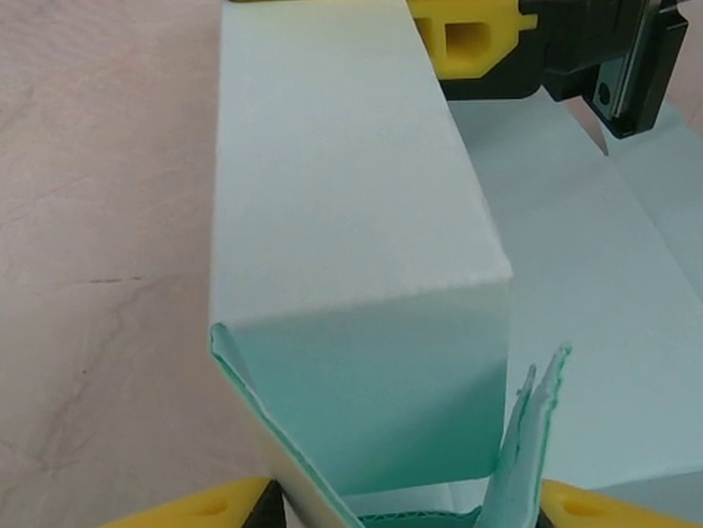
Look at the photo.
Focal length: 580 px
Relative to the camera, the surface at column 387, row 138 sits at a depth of 94 mm.
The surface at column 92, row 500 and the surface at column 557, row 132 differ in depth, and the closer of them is the surface at column 92, row 500.
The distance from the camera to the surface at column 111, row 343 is 192 mm.
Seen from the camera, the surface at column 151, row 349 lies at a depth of 190 mm.
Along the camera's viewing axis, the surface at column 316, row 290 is 77 mm out.
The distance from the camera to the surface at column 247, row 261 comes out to 81 mm.
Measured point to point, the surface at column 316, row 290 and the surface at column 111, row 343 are 138 mm apart.
